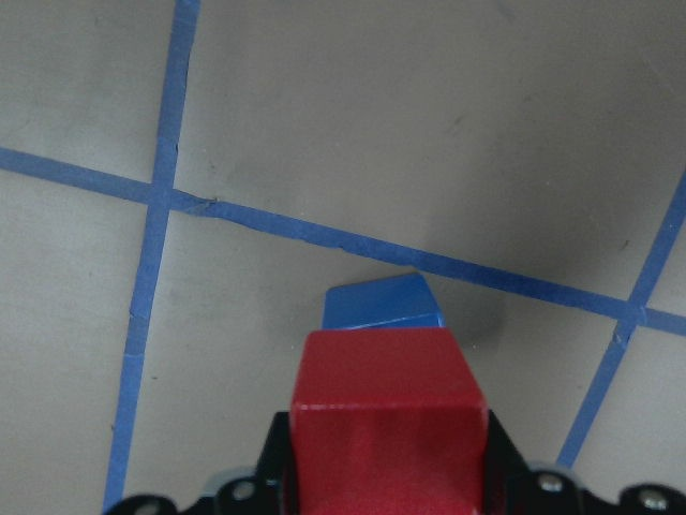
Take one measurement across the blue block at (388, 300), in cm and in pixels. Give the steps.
Physical size ≈ 5.1 cm
Edge pixels: (325, 302), (436, 299)
Size in pixels = √((436 - 325)² + (302 - 299)²) = 111 px
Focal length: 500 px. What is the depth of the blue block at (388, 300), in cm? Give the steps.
Distance from the camera = focal length · physical size / size in pixels = 500 · 5.1 / 111 = 23.0 cm
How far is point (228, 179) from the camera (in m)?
0.23
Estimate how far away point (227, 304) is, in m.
0.25
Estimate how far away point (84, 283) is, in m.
0.24
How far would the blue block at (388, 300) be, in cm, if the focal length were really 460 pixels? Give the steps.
Distance from the camera = focal length · physical size / size in pixels = 460 · 5.1 / 111 = 21.1 cm
